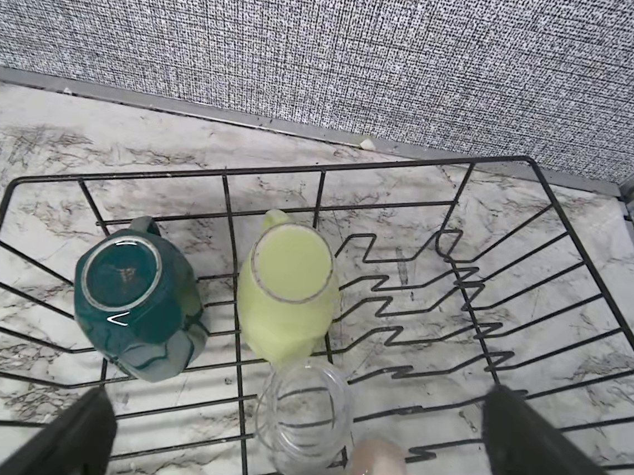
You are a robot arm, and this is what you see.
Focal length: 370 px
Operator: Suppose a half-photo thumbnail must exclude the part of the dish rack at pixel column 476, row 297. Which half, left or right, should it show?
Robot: Left
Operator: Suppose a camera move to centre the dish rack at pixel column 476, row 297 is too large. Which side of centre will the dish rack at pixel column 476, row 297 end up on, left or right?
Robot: Left
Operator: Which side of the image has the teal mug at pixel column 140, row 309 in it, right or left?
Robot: Left
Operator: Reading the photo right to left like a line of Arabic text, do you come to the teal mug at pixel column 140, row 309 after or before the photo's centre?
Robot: After
